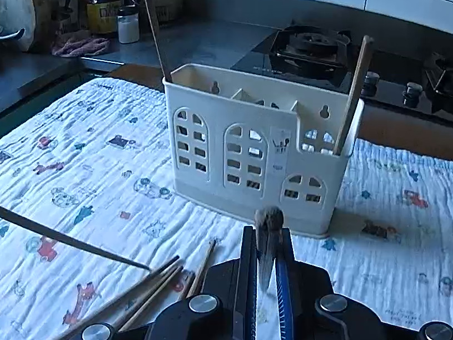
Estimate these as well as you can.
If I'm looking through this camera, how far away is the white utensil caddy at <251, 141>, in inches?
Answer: 12.5 in.
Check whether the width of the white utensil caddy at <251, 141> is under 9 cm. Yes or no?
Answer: No.
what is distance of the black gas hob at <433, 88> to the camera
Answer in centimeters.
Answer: 81.0 cm.
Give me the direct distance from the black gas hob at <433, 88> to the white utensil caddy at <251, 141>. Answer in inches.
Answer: 27.3 in.
